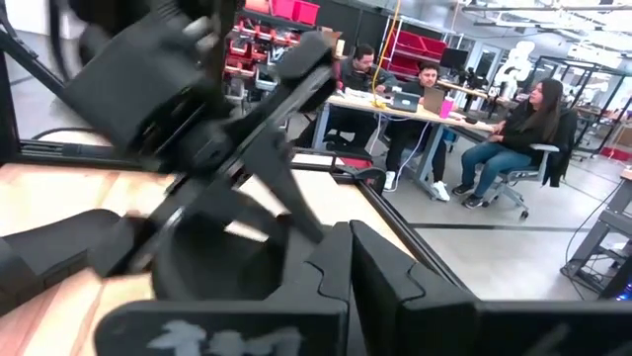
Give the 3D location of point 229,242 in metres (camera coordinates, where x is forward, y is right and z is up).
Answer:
(0.196, -0.054, -0.039)

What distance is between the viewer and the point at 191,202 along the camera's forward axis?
174 mm

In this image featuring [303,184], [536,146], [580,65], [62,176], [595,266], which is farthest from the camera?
[580,65]

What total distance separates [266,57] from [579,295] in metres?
2.506

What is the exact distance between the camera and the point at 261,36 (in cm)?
207.7

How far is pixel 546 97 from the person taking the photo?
100.39 inches

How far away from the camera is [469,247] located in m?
2.197

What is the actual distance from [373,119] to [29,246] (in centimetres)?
243.9

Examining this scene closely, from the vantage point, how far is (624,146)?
13.750 feet

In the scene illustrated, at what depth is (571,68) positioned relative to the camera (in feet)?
13.630

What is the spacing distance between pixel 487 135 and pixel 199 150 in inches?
123.05

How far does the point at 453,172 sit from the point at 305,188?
3059 millimetres

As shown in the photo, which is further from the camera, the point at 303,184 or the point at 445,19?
the point at 445,19

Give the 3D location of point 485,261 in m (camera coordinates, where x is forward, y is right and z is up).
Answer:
(2.080, 1.105, -0.537)

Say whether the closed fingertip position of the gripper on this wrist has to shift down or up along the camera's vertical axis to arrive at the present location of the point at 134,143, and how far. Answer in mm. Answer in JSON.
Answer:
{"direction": "up", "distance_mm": 35}

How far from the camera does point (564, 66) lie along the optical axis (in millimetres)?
4169

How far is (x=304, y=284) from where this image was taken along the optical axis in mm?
62

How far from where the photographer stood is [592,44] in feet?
13.788

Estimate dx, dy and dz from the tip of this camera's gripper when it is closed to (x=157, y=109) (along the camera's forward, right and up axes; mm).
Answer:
(28, -80, 49)

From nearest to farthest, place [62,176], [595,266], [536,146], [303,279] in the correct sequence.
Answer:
[303,279]
[62,176]
[595,266]
[536,146]

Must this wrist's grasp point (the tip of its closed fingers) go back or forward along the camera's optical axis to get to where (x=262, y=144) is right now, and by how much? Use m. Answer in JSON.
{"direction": "forward", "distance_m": 0.066}

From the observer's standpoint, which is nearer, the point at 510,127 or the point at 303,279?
the point at 303,279

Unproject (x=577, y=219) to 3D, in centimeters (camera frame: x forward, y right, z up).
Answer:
(303.3, 250.4, -37.8)

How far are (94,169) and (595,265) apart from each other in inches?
110.79

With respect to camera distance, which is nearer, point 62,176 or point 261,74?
point 62,176

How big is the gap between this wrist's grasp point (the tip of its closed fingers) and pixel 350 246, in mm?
26

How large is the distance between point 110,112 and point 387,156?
302.5cm
